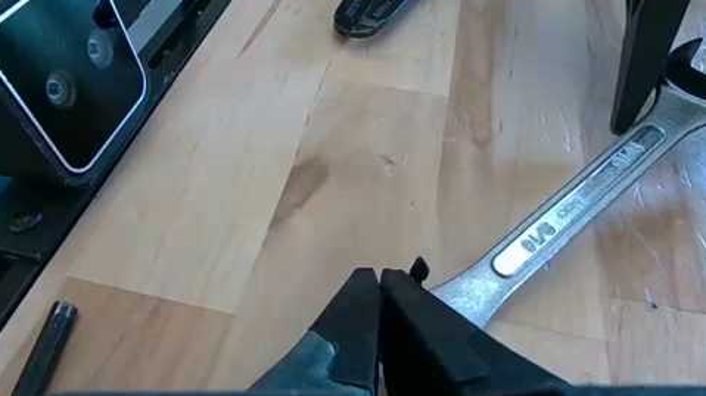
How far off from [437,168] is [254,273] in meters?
0.063

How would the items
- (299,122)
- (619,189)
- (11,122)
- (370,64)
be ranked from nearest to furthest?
(11,122), (619,189), (299,122), (370,64)

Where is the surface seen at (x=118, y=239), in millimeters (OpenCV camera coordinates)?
(-64, 11, 126)

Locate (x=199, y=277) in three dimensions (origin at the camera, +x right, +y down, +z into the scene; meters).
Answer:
(-0.039, 0.020, 0.121)

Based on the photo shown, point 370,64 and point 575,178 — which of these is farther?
point 370,64

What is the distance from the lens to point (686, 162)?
15.2 centimetres

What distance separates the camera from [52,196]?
0.130 m

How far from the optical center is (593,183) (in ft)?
0.417

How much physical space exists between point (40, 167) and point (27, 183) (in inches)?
0.88

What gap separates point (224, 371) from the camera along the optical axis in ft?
0.348

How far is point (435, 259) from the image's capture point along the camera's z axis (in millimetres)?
127

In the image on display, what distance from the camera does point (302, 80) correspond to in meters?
0.170

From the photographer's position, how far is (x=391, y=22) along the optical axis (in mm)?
194

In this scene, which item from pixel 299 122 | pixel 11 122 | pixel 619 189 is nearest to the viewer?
pixel 11 122

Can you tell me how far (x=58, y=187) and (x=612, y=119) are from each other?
0.165 metres

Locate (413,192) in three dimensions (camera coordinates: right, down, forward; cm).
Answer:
(1.8, -0.2, 14.1)

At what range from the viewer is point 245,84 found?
16.8cm

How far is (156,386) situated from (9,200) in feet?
0.232

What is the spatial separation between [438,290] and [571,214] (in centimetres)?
4.0

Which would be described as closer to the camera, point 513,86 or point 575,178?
point 575,178

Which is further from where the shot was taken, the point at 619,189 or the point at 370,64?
the point at 370,64

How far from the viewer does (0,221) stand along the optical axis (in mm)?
125

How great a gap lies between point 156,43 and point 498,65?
0.424ft
